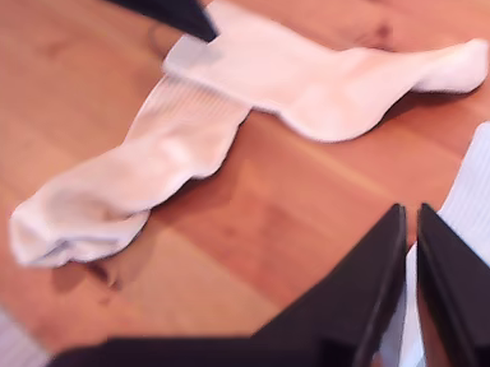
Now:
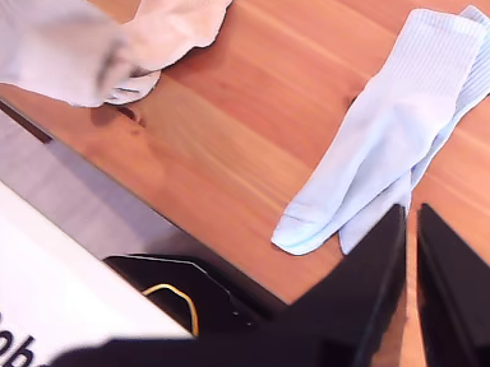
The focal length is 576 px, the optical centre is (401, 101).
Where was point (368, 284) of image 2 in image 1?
on the gripper
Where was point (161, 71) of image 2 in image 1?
[149, 213]
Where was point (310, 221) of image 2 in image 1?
out of view
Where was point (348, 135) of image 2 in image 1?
hidden
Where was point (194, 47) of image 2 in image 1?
[191, 179]
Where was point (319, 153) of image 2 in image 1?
hidden
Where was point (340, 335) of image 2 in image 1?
on the gripper
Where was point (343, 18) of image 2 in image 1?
[390, 137]
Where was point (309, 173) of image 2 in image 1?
hidden
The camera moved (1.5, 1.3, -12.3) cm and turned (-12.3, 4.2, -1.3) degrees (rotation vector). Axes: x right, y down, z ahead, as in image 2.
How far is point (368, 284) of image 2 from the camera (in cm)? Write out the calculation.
Same point in image 1: it moves with the camera, so can't triangulate
Estimated depth ≈ 9.3 cm
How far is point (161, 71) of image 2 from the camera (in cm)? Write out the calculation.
Same point in image 1: (149, 213)
Lens distortion: small
Without the rotation = (149, 213) rotated by (12.3, -4.2, 1.3) degrees = (101, 83)
Parallax in x = 101 - 161 = -60 px
Pixels from centre = 101 - 401 = -300 px
Depth = (focal length · move right - pixels from centre · move ahead) / parallax = (576 · 1.5 - (-300) · (-12.3)) / (-60) = (864 - 3690) / (-60) = -2826 / (-60) = 47.1 cm
